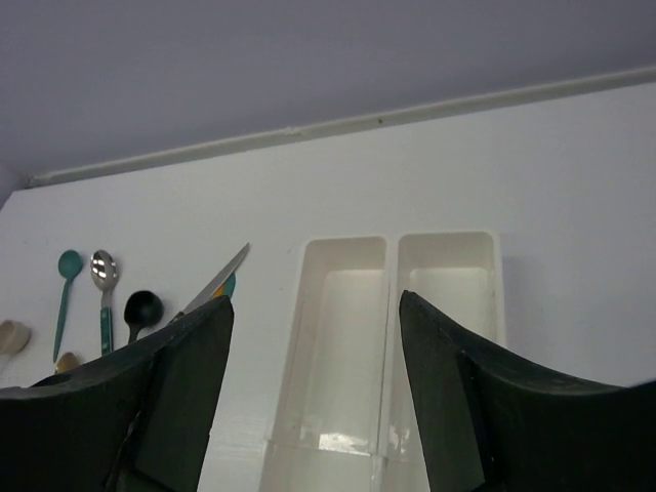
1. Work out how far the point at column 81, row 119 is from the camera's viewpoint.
68.2 centimetres
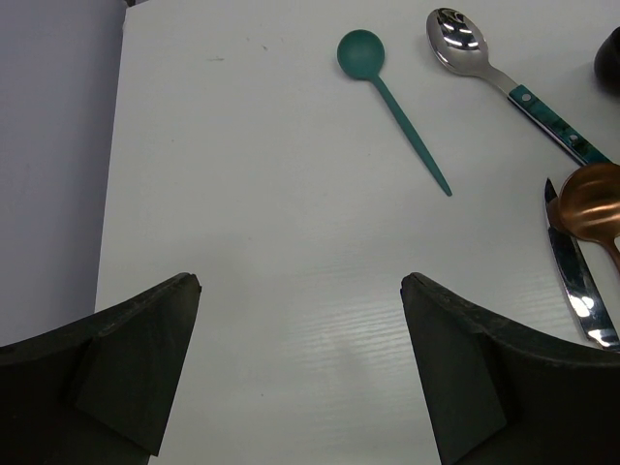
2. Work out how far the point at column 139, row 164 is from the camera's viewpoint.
38.3 centimetres
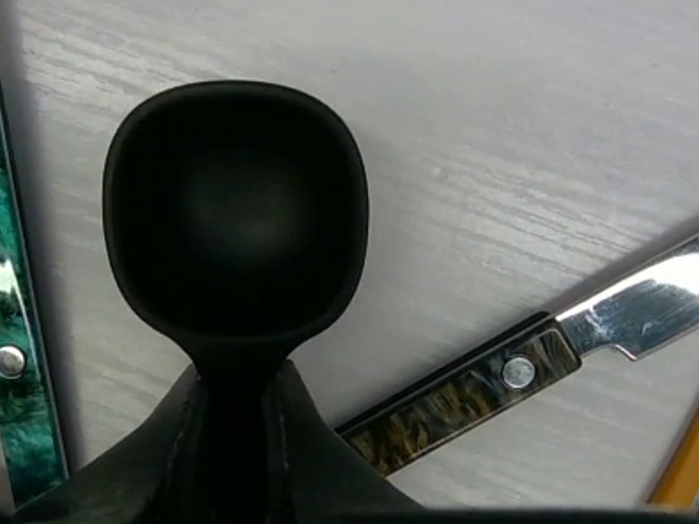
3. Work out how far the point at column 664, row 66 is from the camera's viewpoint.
14.4 centimetres
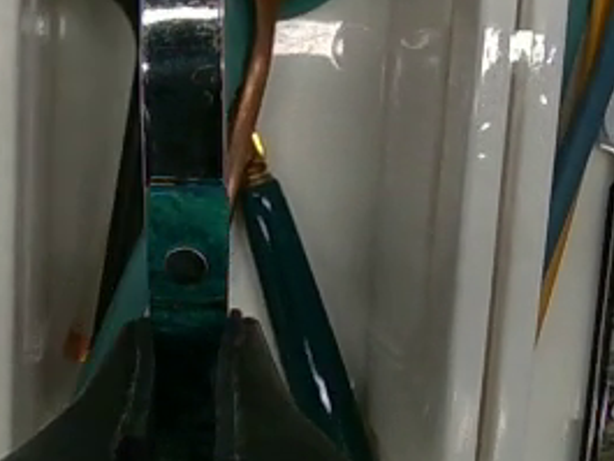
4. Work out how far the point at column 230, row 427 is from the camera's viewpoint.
9.8 centimetres
